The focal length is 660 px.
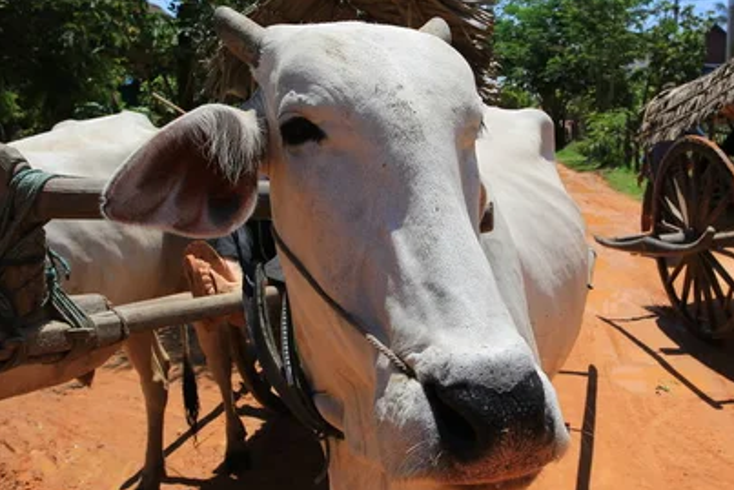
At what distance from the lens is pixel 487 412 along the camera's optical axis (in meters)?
1.13

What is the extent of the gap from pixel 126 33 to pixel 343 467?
545 centimetres

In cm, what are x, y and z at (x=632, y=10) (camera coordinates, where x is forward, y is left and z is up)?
(2212, -932, 824)

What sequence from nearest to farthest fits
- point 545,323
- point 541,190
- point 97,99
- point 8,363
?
point 8,363
point 545,323
point 541,190
point 97,99

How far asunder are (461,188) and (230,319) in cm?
216

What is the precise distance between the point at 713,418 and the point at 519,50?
25.9 m

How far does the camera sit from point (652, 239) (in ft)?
18.6

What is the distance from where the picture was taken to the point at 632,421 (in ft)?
14.1

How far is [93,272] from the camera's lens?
310cm

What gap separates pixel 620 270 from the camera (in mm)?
7945

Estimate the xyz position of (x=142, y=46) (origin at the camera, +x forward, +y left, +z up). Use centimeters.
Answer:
(678, 223, 199)

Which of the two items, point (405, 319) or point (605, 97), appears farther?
point (605, 97)

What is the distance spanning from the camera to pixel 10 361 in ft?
5.63

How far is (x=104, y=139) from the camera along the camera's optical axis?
3654 millimetres

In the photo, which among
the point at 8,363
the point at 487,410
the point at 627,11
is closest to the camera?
the point at 487,410

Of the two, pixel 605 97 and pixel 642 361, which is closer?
pixel 642 361

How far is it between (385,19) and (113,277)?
6.48 feet

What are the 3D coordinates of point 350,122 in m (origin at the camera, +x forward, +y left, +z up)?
(1.44, 0.03, 0.27)

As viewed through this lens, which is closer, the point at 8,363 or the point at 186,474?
the point at 8,363

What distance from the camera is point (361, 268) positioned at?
1435 millimetres

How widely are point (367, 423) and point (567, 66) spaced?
27179mm

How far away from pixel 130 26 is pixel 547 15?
25.0 metres

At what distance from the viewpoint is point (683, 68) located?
790 inches
